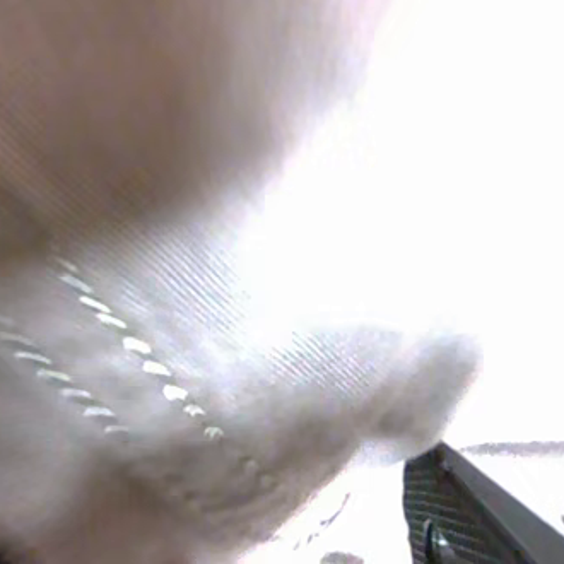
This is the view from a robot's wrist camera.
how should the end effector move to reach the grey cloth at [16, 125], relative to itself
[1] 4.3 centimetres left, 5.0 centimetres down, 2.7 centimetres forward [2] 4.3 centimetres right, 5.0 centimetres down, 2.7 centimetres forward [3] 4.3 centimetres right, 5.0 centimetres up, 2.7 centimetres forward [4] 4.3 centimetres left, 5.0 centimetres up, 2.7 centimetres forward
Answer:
4
